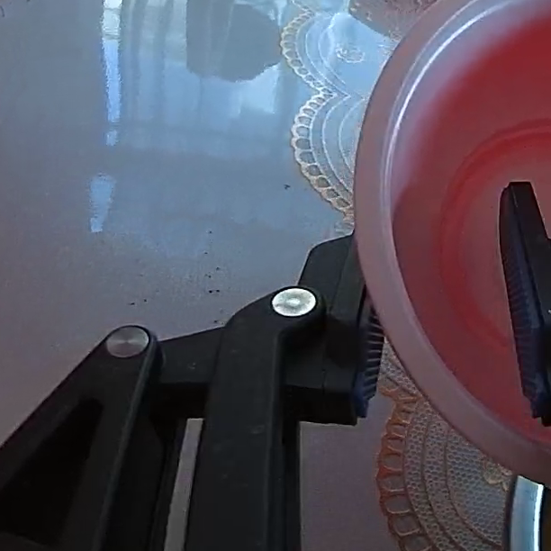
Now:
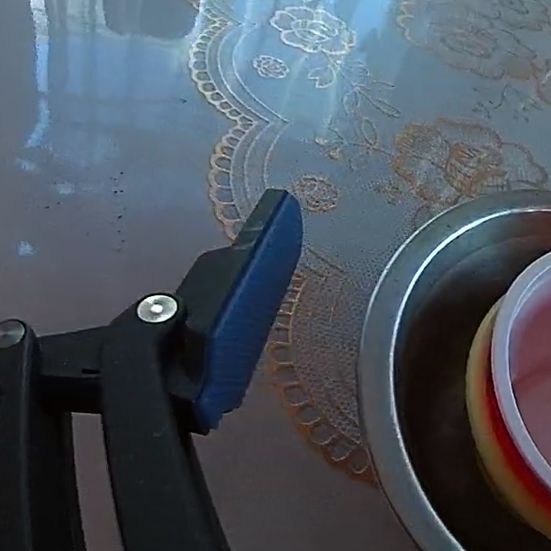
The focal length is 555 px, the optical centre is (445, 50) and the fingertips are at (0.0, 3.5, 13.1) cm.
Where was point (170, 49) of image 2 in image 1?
[265, 112]
